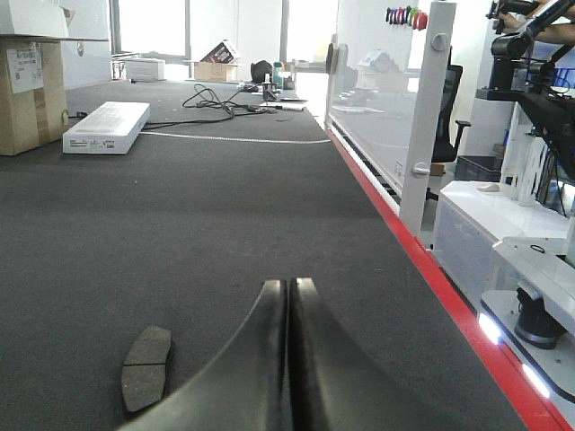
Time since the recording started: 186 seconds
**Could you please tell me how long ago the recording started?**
186 seconds ago.

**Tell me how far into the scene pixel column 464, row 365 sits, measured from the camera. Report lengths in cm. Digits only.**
40.9

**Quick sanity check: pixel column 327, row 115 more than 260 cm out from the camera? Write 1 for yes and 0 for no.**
0

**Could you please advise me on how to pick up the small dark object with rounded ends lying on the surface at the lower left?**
Grip it gently across its narrow sides and lift it straight up.

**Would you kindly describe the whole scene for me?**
A wide dark surface with a red strip along its right edge fills most of the view. Boxes and cables sit towards the back, with bright windows beyond them. On the right are white posts, a black chair and some white and black equipment.

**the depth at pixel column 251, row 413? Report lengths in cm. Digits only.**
6.6

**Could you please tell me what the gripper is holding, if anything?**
The gripper doesn't appear to be holding anything.

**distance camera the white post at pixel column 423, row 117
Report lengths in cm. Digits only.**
71.9

